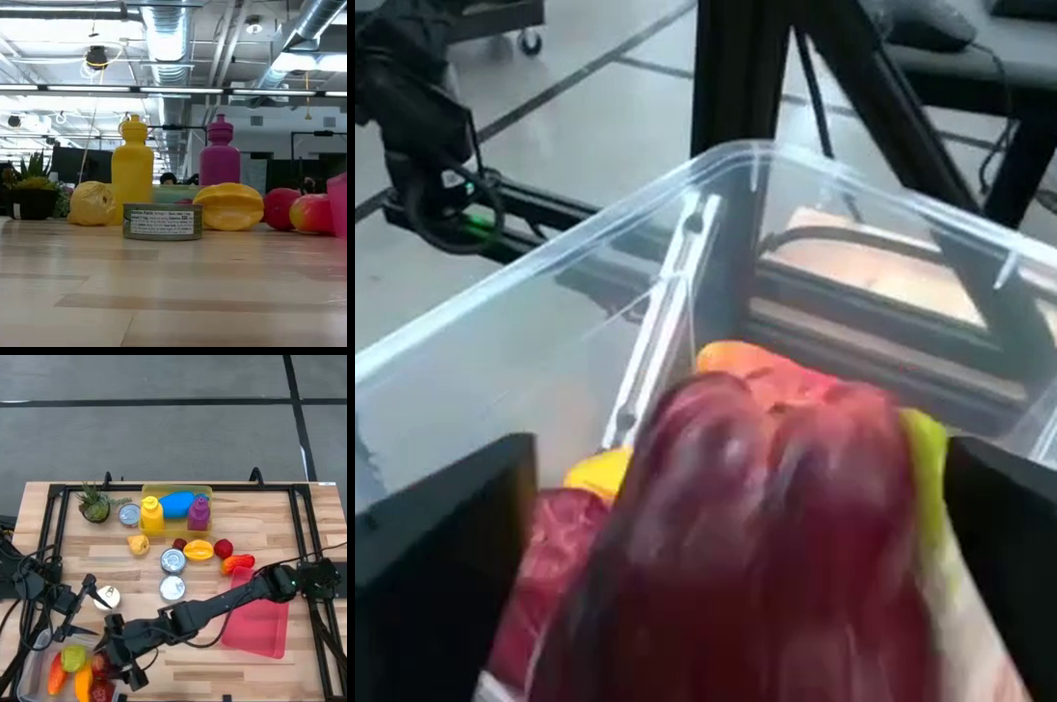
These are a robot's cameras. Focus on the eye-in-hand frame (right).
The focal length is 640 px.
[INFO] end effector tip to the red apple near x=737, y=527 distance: 0.4 in
